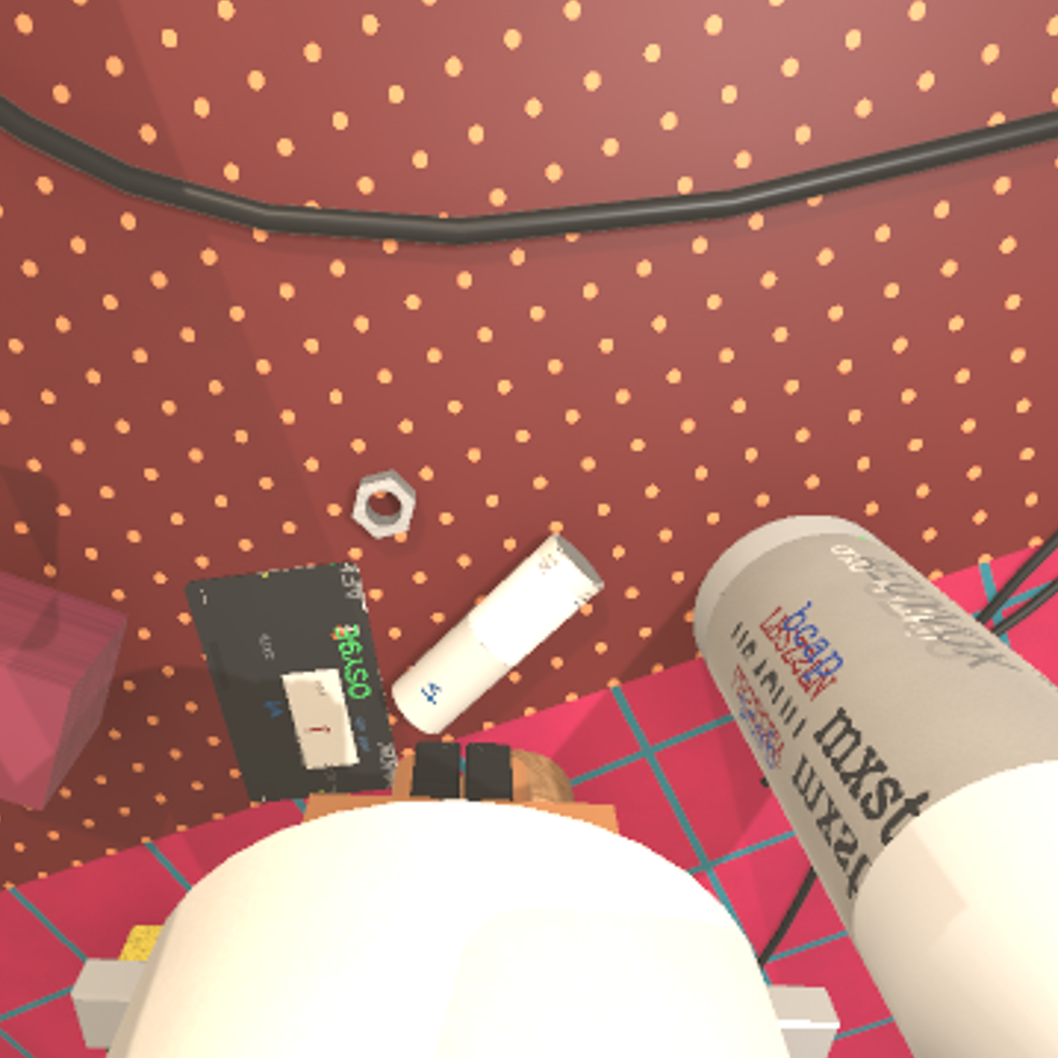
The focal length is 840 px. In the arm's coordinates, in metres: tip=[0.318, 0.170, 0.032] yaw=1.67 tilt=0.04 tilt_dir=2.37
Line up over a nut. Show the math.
Nut: pixel (372, 517)
Where the gripper would land: (459, 541)
Gap right in the picture ≈ -0.025 m
Gap up in the picture ≈ 0.010 m
Picture right, in the arm's axes = (cos(yaw), sin(yaw)) = (cos(1.67), sin(1.67)) = (-0.099, 0.995)
Picture up, in the arm's axes = (-sin(yaw), cos(yaw)) = (-0.995, -0.099)
Move = gap right × picture right + gap up × picture up = -0.025 × (-0.099, 0.995) + 0.010 × (-0.995, -0.099) = (-0.007, -0.026) m
Goal = tip + move = (0.318, 0.170) + (-0.007, -0.026) = (0.311, 0.144) m
Distance to move = √((-0.007)² + (-0.026)²) = 0.027 m
Lined up to begin with (within 0.02 m)? 0.027 ≥ 0.02, so no
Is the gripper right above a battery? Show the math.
Battery: pixel (496, 635)
Where the gripper would land: (459, 541)
Gap right in the picture ≈ 0.011 m
Gap up in the picture ≈ -0.020 m
Picture right, in the arm's axes = (cos(yaw), sin(yaw)) = (cos(1.67), sin(1.67)) = (-0.099, 0.995)
Picture up, in the arm's axes = (-sin(yaw), cos(yaw)) = (-0.995, -0.099)
Move = gap right × picture right + gap up × picture up = 0.011 × (-0.099, 0.995) + (-0.020) × (-0.995, -0.099) = (0.019, 0.013) m
Goal = tip + move = (0.318, 0.170) + (0.019, 0.013) = (0.337, 0.183) m
Distance to move = √(0.019² + 0.013²) = 0.023 m
Lined up (within 0.02 m)? 0.023 ≥ 0.02, so no
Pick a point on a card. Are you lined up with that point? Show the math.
Card: pixel (296, 679)
Where the gripper would land: (459, 541)
Gap right in the picture ≈ -0.052 m
Gap up in the picture ≈ -0.048 m
Picture right, in the arm's axes = (cos(yaw), sin(yaw)) = (cos(1.67), sin(1.67)) = (-0.099, 0.995)
Picture up, in the arm's axes = (-sin(yaw), cos(yaw)) = (-0.995, -0.099)
Move = gap right × picture right + gap up × picture up = -0.052 × (-0.099, 0.995) + (-0.048) × (-0.995, -0.099) = (0.053, -0.047) m
Goal = tip + move = (0.318, 0.170) + (0.053, -0.047) = (0.371, 0.123) m
Distance to move = √(0.053² + (-0.047)²) = 0.071 m
Lined up (within 0.02 m)? 0.071 ≥ 0.02, so no
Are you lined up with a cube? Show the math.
Cube: pixel (1, 688)
Where the gripper would land: (459, 541)
Gap right in the picture ≈ -0.120 m
Gap up in the picture ≈ -0.026 m
Picture right, in the arm's axes = (cos(yaw), sin(yaw)) = (cos(1.67), sin(1.67)) = (-0.099, 0.995)
Picture up, in the arm's axes = (-sin(yaw), cos(yaw)) = (-0.995, -0.099)
Move = gap right × picture right + gap up × picture up = -0.120 × (-0.099, 0.995) + (-0.026) × (-0.995, -0.099) = (0.038, -0.117) m
Goal = tip + move = (0.318, 0.170) + (0.038, -0.117) = (0.356, 0.053) m
Distance to move = √(0.038² + (-0.117)²) = 0.123 m
Lined up (within 0.02 m)? 0.123 ≥ 0.02, so no
